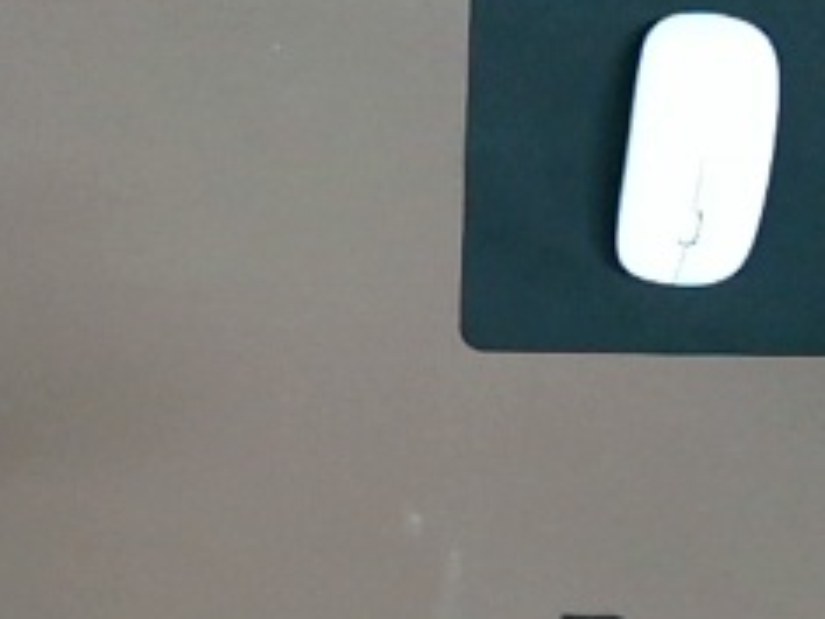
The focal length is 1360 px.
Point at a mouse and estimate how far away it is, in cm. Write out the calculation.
Location: (700, 152)
Opposite edges: (680, 284), (719, 14)
Size in pixels = √((719 − 680)² + (284 − 14)²) = 273 px
Actual size ≈ 11.1 cm
Depth = focal length × actual size ÷ size in pixels = 1360 × 11.1 ÷ 273 = 55.3 cm
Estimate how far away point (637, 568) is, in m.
0.588
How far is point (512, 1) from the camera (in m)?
0.558
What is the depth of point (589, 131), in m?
0.565
